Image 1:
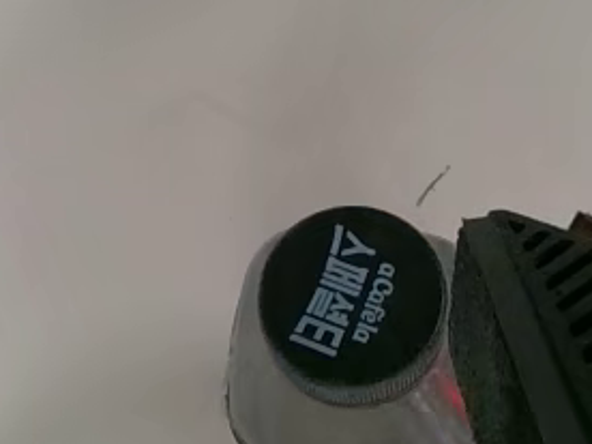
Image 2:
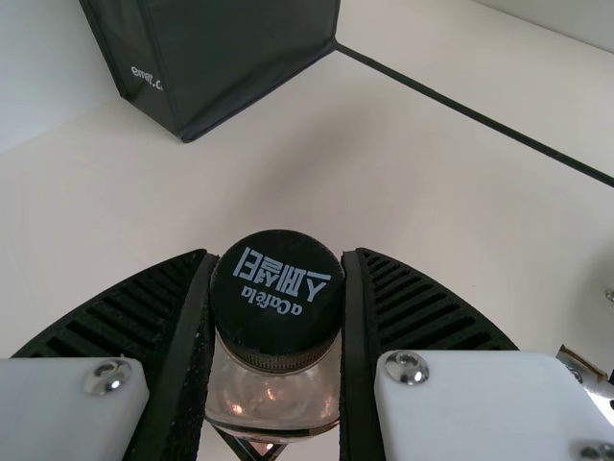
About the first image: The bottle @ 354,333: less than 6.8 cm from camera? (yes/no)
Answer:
No
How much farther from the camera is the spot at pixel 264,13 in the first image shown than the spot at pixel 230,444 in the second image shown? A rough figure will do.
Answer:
13 cm
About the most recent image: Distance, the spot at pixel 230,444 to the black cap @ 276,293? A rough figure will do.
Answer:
Around 22 cm
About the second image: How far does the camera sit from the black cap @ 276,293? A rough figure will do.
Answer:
Around 11 cm
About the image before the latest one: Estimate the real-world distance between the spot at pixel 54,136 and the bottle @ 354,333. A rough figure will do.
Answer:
Around 26 cm
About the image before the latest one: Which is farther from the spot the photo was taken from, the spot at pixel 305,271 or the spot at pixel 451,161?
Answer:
The spot at pixel 451,161
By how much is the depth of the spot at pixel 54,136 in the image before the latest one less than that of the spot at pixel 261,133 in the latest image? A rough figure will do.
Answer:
7 cm
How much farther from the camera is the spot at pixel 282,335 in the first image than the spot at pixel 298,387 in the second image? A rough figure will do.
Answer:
6 cm
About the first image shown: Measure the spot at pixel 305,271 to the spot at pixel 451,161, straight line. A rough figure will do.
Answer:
Around 20 cm
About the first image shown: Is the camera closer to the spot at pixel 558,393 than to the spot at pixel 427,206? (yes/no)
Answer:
Yes
